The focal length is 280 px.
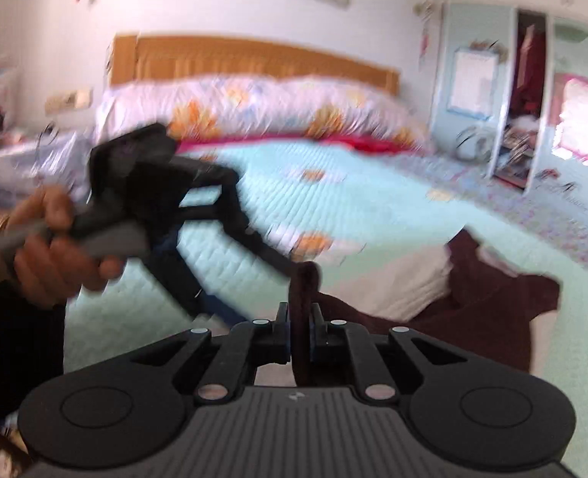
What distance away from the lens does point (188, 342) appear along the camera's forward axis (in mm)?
78

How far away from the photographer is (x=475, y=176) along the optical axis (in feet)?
3.702

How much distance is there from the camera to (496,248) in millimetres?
479

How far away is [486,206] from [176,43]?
1416 millimetres

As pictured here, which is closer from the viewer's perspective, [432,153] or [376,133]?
[376,133]

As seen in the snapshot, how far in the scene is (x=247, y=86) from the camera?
3.055 ft

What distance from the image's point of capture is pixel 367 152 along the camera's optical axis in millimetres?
1193

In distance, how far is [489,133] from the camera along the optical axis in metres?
1.847

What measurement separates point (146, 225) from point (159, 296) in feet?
0.380

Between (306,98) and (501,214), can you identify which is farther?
(306,98)

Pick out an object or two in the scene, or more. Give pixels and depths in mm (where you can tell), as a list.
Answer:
- maroon garment (488, 305)
- floral duvet roll (259, 106): 933 mm
- open door (503, 86): 1596 mm
- wooden headboard (259, 57): 1223 mm

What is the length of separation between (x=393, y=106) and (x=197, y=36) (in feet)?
3.368

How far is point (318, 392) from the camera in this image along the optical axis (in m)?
0.058

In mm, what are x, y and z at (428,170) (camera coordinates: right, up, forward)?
(539, 275, 1028)

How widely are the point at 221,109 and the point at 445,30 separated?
2.437m

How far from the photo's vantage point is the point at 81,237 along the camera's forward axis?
18.0 centimetres

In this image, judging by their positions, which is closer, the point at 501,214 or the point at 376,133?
the point at 501,214

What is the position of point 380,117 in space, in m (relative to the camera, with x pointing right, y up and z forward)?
(0.410, 0.581, 1.221)
